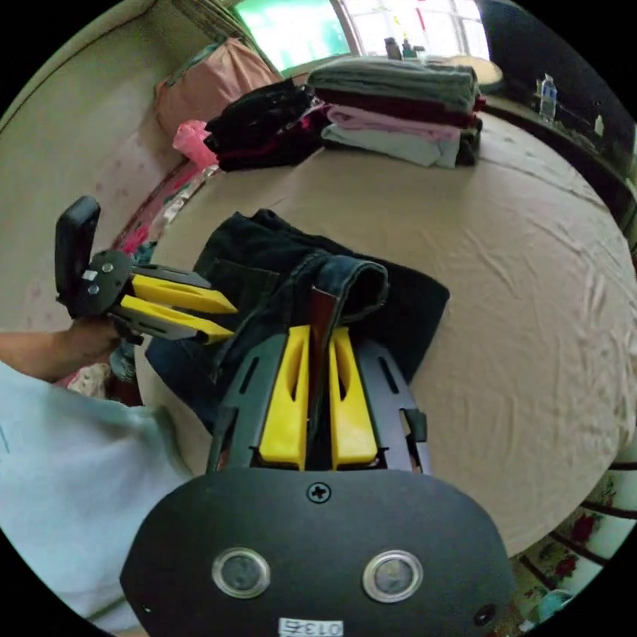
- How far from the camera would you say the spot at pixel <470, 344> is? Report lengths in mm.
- 228 mm from the camera.
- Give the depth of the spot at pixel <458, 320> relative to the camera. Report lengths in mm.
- It's about 245 mm away.
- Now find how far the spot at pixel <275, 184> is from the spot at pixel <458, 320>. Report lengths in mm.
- Straight line: 550 mm.
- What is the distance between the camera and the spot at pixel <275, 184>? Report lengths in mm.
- The camera is 517 mm from the spot at pixel <275, 184>.
